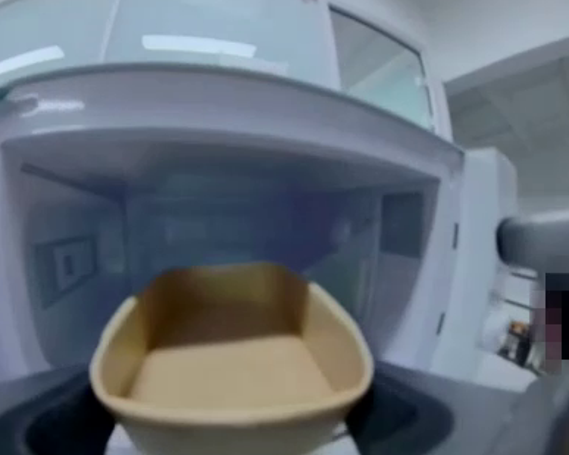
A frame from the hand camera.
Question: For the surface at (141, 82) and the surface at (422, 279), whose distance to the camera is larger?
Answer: the surface at (422, 279)

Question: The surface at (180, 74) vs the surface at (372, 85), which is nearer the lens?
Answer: the surface at (180, 74)

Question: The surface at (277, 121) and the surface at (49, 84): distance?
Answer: 115mm

